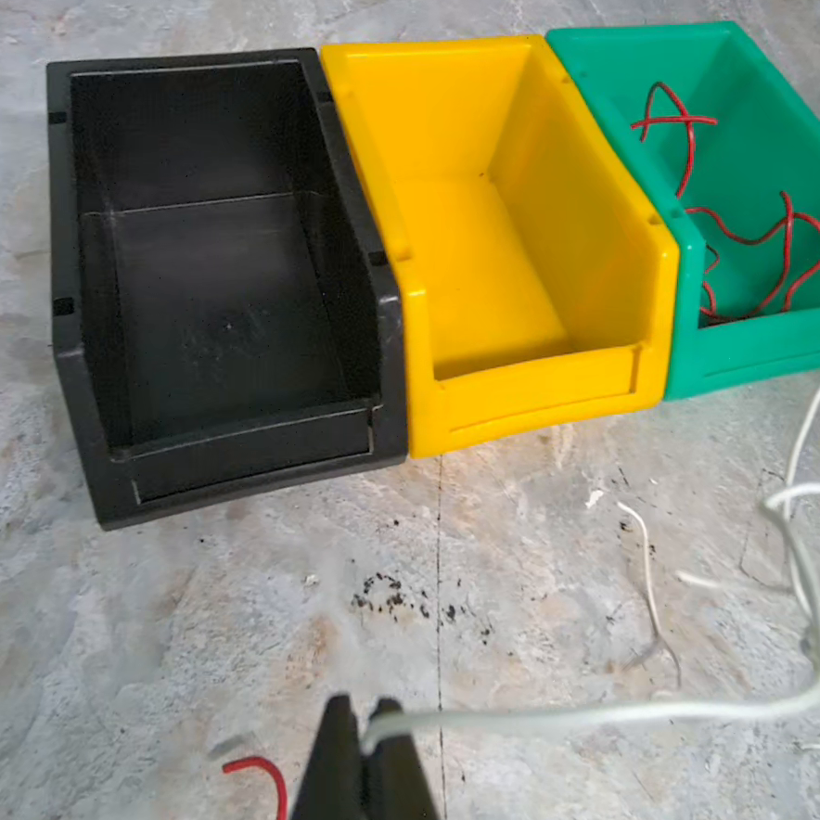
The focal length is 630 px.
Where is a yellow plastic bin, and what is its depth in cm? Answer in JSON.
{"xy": [531, 249], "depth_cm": 34.5}
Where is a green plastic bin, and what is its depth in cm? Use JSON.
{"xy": [772, 148], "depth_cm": 32.9}
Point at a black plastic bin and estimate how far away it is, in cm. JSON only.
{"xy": [228, 318], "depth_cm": 30.6}
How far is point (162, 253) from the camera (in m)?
0.321
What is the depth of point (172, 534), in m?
0.257
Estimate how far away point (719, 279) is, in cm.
35.6
